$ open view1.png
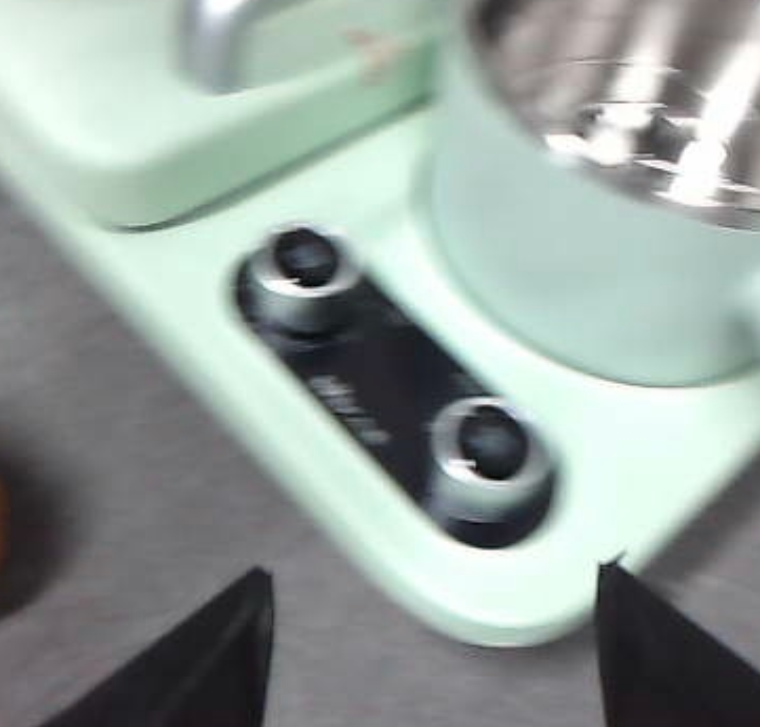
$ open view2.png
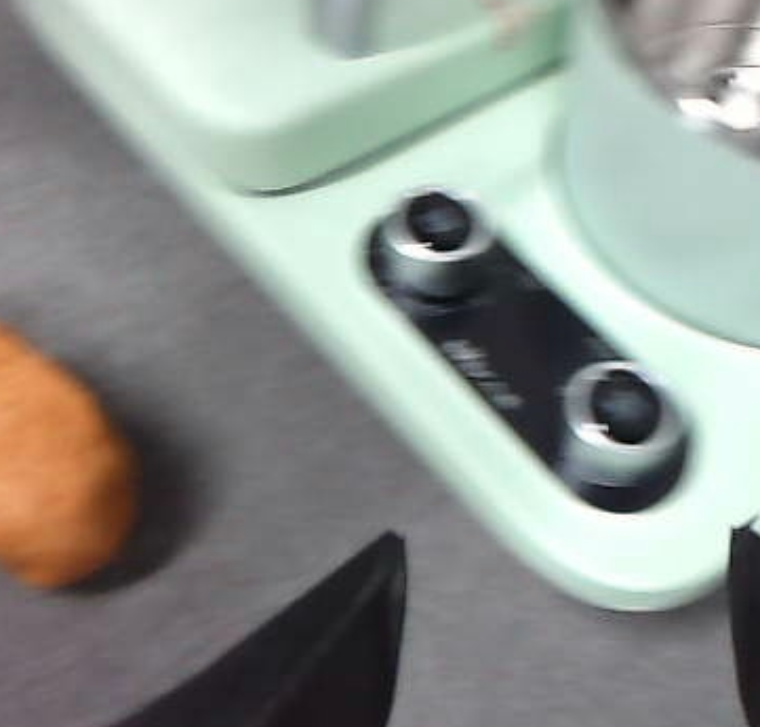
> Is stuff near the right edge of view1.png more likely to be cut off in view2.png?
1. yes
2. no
1
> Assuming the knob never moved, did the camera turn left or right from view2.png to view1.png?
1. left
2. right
2
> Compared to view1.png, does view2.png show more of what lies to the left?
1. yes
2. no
1
